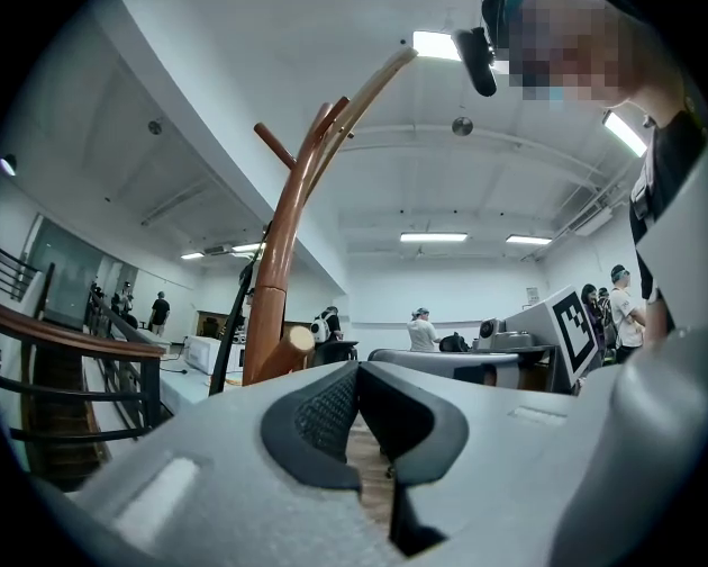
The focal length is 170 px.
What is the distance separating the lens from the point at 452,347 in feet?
4.642

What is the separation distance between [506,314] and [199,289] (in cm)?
930.1

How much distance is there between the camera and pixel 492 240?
3.130 meters

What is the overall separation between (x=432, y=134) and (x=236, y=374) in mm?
3284

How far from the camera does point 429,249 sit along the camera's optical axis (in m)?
3.529

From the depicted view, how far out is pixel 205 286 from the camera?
4847 millimetres

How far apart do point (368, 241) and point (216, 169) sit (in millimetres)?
3167

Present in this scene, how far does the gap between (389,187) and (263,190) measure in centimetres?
203.9

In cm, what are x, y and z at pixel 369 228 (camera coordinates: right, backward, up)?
(30.1, -323.7, 108.1)

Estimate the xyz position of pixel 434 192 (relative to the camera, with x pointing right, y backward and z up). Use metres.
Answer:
(1.350, -2.472, 1.515)

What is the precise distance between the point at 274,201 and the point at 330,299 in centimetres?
282.5

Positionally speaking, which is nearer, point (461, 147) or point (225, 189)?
point (461, 147)

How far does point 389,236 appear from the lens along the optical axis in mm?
3449

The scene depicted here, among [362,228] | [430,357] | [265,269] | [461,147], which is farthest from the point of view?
[362,228]

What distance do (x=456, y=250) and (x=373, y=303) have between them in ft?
7.425

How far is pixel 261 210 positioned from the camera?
128.4 centimetres

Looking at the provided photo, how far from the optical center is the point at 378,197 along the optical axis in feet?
8.897

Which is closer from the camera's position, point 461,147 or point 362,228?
point 461,147

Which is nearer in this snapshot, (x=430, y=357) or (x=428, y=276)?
(x=430, y=357)

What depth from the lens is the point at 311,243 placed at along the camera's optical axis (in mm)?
2087

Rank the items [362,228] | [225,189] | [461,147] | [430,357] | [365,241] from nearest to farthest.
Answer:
[430,357] → [461,147] → [225,189] → [362,228] → [365,241]

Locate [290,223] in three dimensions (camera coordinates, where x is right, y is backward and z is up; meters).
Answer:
(-0.076, -0.188, 0.072)

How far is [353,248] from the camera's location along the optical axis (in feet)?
12.872
